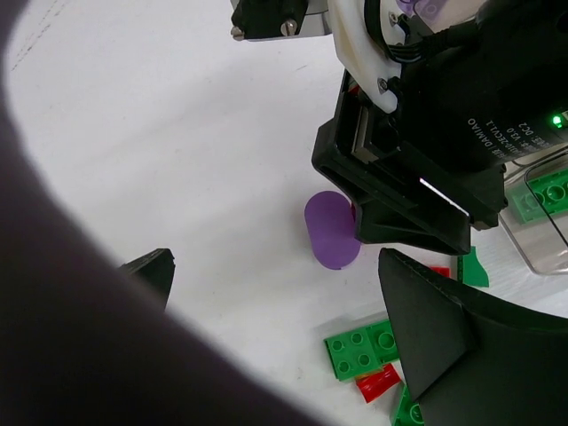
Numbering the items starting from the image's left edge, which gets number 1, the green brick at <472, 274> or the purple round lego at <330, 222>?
the purple round lego
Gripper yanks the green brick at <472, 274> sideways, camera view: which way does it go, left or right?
left
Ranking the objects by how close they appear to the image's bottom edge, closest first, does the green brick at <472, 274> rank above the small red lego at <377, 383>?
no
